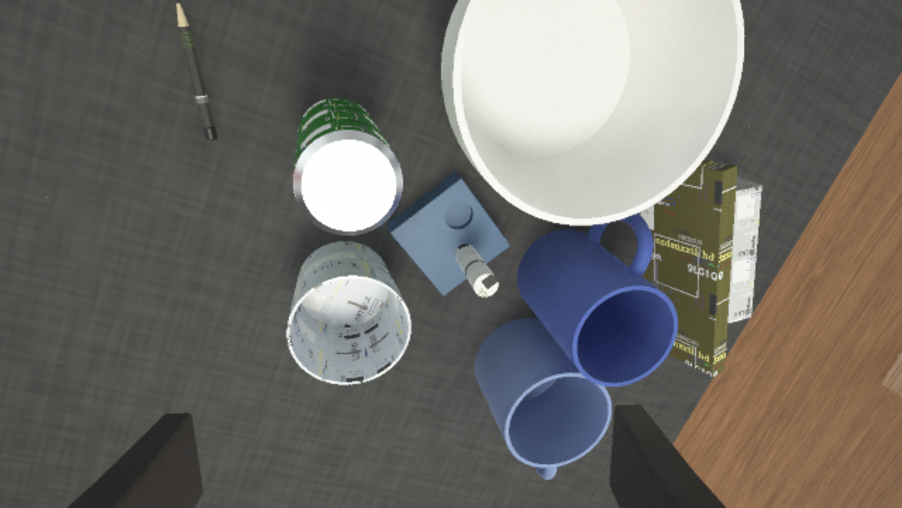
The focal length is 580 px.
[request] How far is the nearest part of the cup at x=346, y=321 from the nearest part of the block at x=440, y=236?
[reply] 1.8 cm
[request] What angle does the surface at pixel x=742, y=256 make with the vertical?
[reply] 90°
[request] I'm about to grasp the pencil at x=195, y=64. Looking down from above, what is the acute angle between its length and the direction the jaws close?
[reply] 86°
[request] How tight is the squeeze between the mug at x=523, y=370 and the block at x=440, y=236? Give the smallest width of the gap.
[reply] 6.6 cm
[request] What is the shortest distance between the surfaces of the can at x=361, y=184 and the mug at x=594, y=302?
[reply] 14.7 cm
